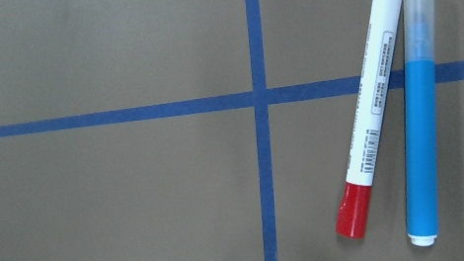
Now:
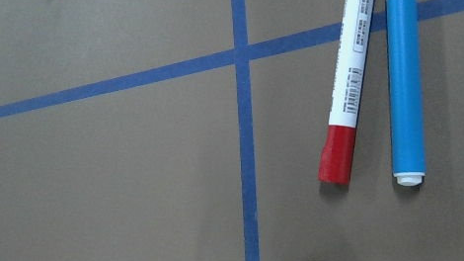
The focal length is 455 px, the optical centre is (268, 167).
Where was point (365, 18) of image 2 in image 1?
[384, 80]
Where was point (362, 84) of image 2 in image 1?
[379, 143]
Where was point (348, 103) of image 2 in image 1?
[365, 163]
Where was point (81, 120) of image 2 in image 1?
[104, 145]
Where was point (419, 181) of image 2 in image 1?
[431, 242]
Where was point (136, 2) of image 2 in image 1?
[153, 32]
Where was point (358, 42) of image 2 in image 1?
[376, 104]
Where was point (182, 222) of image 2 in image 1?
[206, 253]
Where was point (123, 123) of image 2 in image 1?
[146, 153]
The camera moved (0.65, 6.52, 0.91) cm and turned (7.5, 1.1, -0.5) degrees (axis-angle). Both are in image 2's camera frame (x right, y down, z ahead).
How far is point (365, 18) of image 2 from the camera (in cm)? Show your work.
Match in image 1: (384, 80)
Lens distortion: small
Without the rotation = (384, 80) rotated by (-7.5, -1.1, 0.5) degrees = (373, 142)
Shift in y = 142 - 18 = 124 px
Pixels from centre = 142 - 167 = -25 px
Depth = (focal length * move down - pixels from centre * move ahead) / shift = (455 * 6.52 - (-25) * 0.91) / 124 = (2966.6 - (-22.75)) / 124 = 2989.35 / 124 = 24.1 cm
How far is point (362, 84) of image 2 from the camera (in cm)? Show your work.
Match in image 1: (379, 143)
Lens distortion: small
Without the rotation = (379, 143) rotated by (-7.5, -1.1, 0.5) degrees = (370, 204)
Shift in y = 204 - 84 = 120 px
Pixels from centre = 204 - 167 = 37 px
Depth = (focal length * move down - pixels from centre * move ahead) / shift = (455 * 6.52 - 37 * 0.91) / 120 = (2966.6 - 33.67) / 120 = 2932.93 / 120 = 24.4 cm
